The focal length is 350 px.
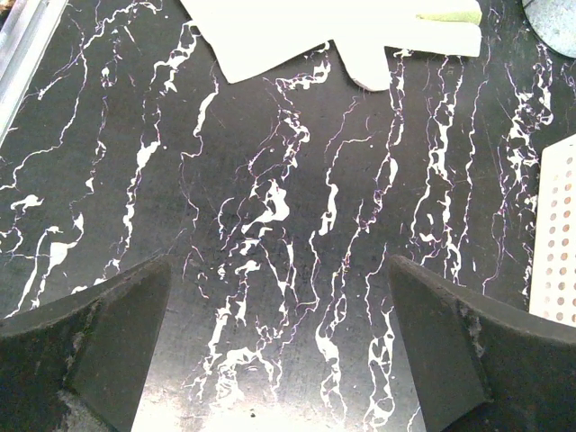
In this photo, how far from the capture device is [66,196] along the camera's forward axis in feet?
0.967

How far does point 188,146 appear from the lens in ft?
1.062

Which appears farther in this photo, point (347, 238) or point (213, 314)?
point (347, 238)

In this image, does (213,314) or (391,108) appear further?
(391,108)

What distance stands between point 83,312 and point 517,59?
0.529 metres

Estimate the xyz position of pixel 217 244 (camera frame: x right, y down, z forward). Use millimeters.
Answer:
(-57, 22, 316)

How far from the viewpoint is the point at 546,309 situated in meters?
0.351

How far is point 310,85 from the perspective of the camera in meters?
0.360

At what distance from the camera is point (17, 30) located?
13.50 inches

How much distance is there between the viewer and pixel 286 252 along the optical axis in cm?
32.8

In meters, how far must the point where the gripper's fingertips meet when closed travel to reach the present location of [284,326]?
0.185

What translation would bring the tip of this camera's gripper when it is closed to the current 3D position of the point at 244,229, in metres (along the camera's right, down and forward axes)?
(-0.033, -0.010, 0.174)

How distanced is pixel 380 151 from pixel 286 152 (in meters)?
0.100

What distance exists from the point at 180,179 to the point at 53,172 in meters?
0.104

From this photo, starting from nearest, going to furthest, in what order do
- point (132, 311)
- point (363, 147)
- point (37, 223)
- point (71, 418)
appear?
point (71, 418) < point (132, 311) < point (37, 223) < point (363, 147)

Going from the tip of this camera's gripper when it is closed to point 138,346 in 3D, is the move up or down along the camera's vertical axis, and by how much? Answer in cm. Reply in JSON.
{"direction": "down", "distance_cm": 2.3}

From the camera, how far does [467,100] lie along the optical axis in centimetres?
40.1

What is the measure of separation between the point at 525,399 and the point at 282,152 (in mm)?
297

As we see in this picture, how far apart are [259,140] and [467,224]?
9.35 inches

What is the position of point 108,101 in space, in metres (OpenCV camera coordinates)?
(-0.155, -0.106, 0.314)

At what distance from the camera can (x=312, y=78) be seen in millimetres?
362

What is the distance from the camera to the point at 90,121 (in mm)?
308

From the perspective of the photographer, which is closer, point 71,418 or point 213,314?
point 71,418

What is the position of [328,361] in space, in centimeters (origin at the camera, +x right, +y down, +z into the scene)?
(4.3, 13.0, 32.1)

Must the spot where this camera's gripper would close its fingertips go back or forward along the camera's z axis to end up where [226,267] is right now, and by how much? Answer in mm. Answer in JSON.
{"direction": "forward", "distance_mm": 165}

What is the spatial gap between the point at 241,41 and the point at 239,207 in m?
0.163

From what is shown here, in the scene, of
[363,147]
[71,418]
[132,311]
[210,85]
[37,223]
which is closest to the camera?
[71,418]
